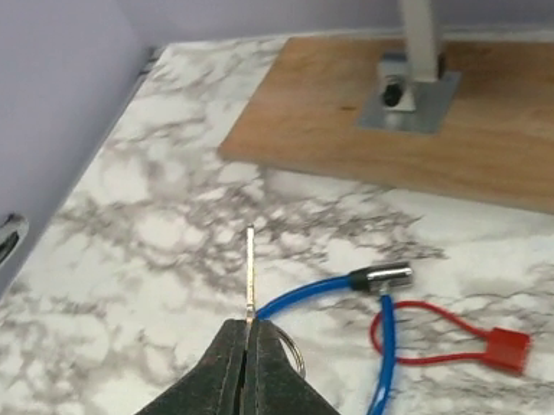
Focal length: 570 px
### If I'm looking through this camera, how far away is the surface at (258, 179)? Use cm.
It's roughly 71.0 cm from the lens.

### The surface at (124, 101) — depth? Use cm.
95.2 cm or so.

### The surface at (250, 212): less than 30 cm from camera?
no

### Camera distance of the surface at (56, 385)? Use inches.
Estimated at 24.7 in.

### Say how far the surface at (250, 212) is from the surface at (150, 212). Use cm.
Around 14.8 cm.

